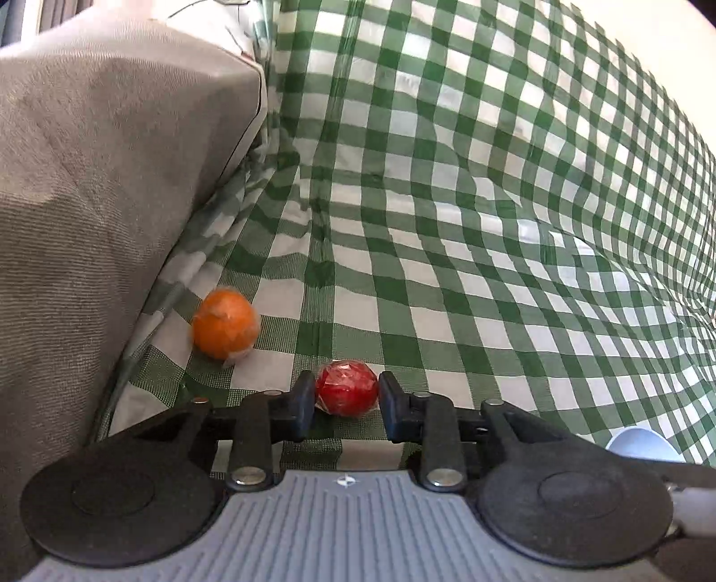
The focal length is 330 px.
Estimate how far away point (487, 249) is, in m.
0.357
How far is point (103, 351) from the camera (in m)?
0.105
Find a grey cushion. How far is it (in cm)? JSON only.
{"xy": [103, 178], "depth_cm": 9.2}
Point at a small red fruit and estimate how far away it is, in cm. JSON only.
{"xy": [347, 387], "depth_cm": 15.5}
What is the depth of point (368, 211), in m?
0.336
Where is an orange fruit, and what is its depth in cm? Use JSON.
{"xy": [225, 323], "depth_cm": 15.8}
